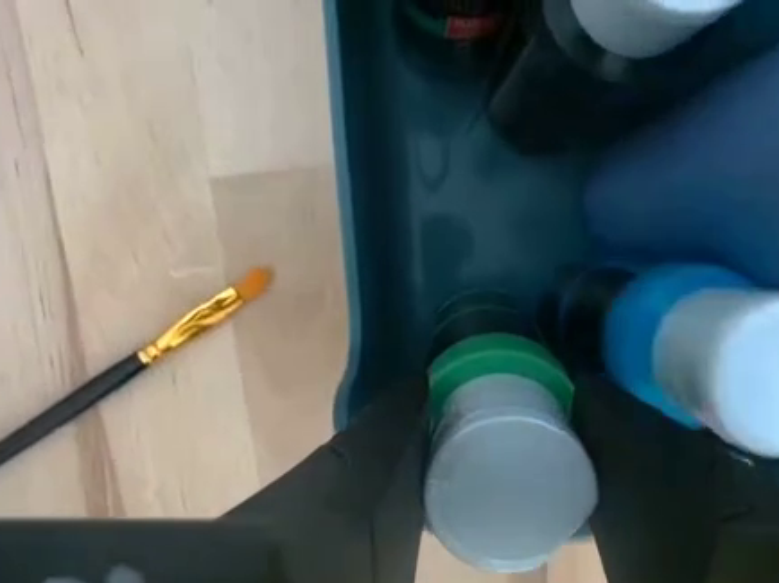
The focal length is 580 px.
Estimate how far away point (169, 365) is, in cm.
18.6
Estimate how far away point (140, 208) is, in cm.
17.9
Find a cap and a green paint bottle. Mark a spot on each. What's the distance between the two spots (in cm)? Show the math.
Cap: pixel (505, 476), depth ≈ 8.8 cm
Green paint bottle: pixel (498, 388), depth ≈ 9.7 cm
Difference across the image ≈ 1.2 cm
Depth difference = 9.7 − 8.8 = 0.9 cm
Distance = √(difference across the image² + depth difference²) = √(1.2² + 0.9²) = 1.5 cm
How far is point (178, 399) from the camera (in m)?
0.19
